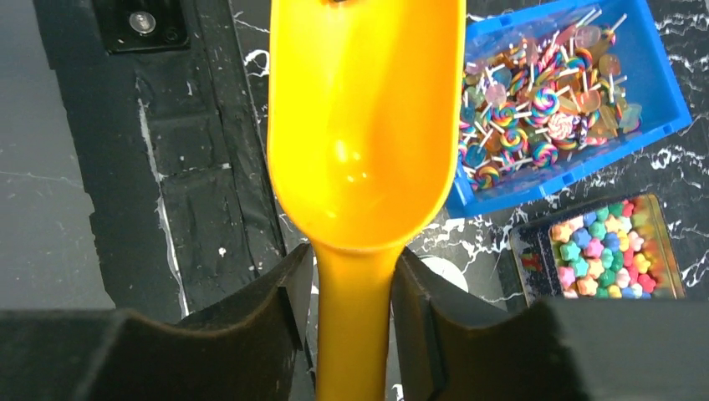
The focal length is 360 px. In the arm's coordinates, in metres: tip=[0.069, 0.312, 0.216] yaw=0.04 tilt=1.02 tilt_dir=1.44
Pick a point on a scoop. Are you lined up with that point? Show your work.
Scoop: pixel (368, 53)
Where the gripper would land if it went straight down: (350, 250)
Gap right in the picture ~ -0.003 m
Gap up in the picture ~ 0.066 m
Picture right, in the arm's axes = (cos(yaw), sin(yaw)) = (cos(0.04), sin(0.04)) = (0.999, 0.040)
Picture up, in the arm's axes = (-sin(yaw), cos(yaw)) = (-0.040, 0.999)
Move = gap right * picture right + gap up * picture up = -0.003 * (0.999, 0.040) + 0.066 * (-0.040, 0.999) = (-0.006, 0.066) m
Target = tip + move = (0.069, 0.312) + (-0.006, 0.066) = (0.063, 0.378) m
Distance to move = sqrt((-0.006)**2 + 0.066**2) = 0.066 m
Lined up (within 0.02 m)? 0.066 >= 0.02, so no
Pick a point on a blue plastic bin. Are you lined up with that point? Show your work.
Blue plastic bin: pixel (650, 85)
Where the gripper would land if it went straight down: (350, 250)
Gap right in the picture ~ 0.340 m
Gap up in the picture ~ 0.161 m
Picture right, in the arm's axes = (cos(yaw), sin(yaw)) = (cos(0.04), sin(0.04)) = (0.999, 0.040)
Picture up, in the arm's axes = (-sin(yaw), cos(yaw)) = (-0.040, 0.999)
Move = gap right * picture right + gap up * picture up = 0.340 * (0.999, 0.040) + 0.161 * (-0.040, 0.999) = (0.333, 0.174) m
Target = tip + move = (0.069, 0.312) + (0.333, 0.174) = (0.402, 0.486) m
Distance to move = sqrt(0.333**2 + 0.174**2) = 0.376 m
Lined up (within 0.02 m)? 0.376 >= 0.02, so no
